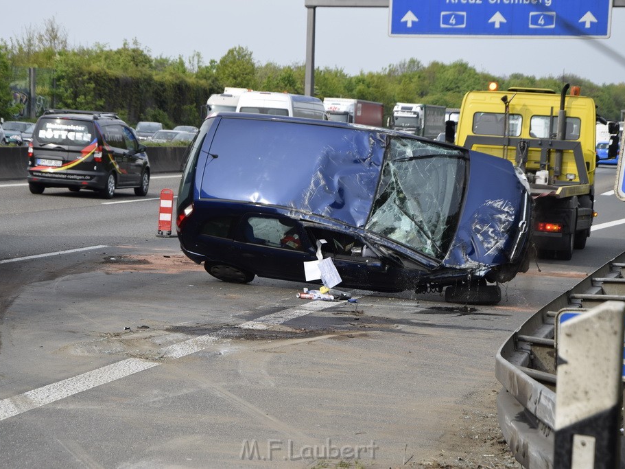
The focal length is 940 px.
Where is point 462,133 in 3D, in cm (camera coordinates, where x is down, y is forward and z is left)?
(-187, 1737, -279)

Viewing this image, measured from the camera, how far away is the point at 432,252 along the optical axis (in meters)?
10.0

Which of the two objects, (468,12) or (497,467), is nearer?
(497,467)

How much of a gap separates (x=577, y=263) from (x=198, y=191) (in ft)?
24.3

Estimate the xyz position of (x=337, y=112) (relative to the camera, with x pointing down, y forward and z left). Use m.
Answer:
(-6.37, 49.13, -1.33)

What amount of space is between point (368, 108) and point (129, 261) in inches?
1640

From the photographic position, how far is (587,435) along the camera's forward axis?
2136 mm

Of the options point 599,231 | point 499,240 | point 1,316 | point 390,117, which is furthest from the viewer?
point 390,117

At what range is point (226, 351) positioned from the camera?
729 cm

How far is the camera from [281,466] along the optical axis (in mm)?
4773

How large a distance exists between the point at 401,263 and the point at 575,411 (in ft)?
26.0

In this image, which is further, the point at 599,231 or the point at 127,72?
the point at 127,72

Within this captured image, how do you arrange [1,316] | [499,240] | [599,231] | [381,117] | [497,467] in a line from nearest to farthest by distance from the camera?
[497,467] < [1,316] < [499,240] < [599,231] < [381,117]

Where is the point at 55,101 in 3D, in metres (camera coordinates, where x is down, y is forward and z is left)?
(-8.25, 57.92, 15.94)

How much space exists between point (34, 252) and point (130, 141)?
36.7ft

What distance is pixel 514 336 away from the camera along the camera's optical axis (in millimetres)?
4121

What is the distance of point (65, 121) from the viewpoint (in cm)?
2205

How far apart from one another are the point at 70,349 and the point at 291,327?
2.10m

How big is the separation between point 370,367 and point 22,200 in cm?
1553

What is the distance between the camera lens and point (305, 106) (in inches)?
1056

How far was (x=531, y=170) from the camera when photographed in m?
16.4

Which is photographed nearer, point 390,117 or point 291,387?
point 291,387

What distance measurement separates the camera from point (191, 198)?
35.1 feet
